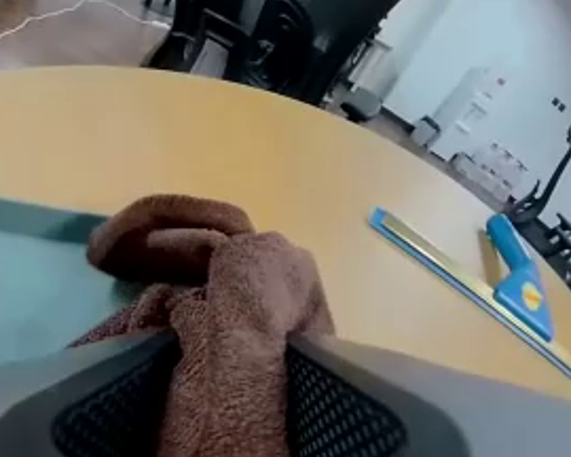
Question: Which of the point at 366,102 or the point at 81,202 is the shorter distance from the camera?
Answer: The point at 81,202.

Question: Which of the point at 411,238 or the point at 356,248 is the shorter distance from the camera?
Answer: The point at 356,248.

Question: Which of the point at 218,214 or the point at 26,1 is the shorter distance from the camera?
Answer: The point at 218,214.

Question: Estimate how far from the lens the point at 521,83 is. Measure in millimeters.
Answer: 3166 mm.

